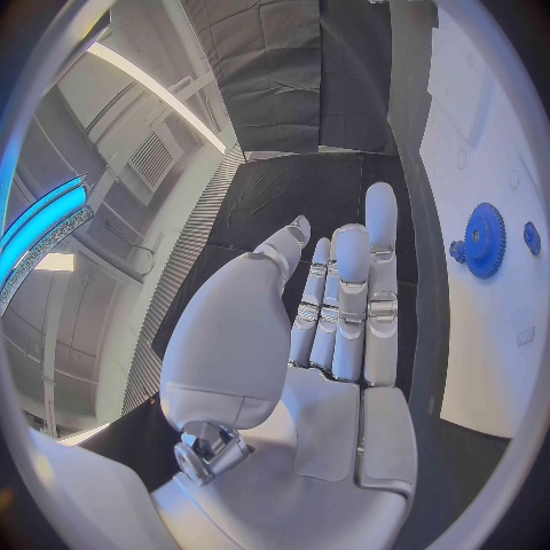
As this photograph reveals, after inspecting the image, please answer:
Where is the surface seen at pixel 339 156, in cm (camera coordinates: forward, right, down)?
(100.7, 47.1, -72.9)

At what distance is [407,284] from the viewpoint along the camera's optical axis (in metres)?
0.613

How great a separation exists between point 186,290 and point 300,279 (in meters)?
0.784

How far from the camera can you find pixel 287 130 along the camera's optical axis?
41.21 inches

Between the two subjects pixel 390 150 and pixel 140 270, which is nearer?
pixel 390 150

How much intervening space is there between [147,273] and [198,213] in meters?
0.762

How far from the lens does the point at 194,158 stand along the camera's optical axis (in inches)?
80.30

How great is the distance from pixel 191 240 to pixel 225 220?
385 mm

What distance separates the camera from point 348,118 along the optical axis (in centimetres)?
80.4

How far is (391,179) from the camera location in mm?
792

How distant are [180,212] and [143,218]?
28.26 inches

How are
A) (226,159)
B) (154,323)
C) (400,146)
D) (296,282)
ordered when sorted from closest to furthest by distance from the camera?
(400,146)
(296,282)
(154,323)
(226,159)

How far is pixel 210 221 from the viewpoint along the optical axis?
129.0cm

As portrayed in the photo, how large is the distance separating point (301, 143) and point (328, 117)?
11.45 inches

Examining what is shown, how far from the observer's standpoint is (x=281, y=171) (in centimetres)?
116.0

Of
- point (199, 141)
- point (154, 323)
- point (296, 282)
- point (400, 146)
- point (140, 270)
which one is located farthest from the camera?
point (199, 141)

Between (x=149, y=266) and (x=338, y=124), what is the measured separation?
201.3 centimetres

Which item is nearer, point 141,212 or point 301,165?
point 301,165

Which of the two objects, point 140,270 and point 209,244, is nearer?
point 209,244

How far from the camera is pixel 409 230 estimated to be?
0.668 metres

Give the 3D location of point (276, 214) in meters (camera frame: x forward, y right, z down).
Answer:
(0.993, -0.008, -0.319)

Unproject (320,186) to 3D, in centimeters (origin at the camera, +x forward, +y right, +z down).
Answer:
(95.4, 28.2, -47.7)

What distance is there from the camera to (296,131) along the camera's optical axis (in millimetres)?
1027
